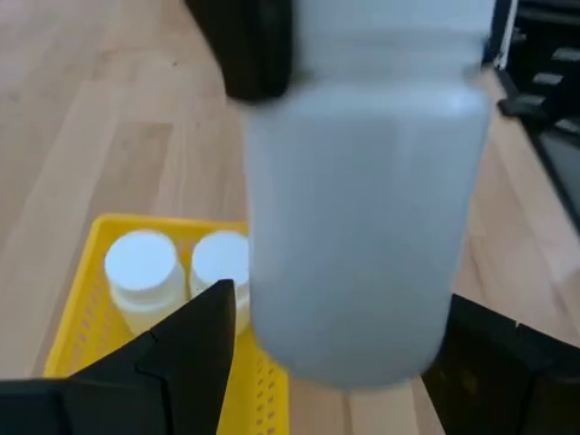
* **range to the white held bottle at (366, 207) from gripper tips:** 2.3 inches
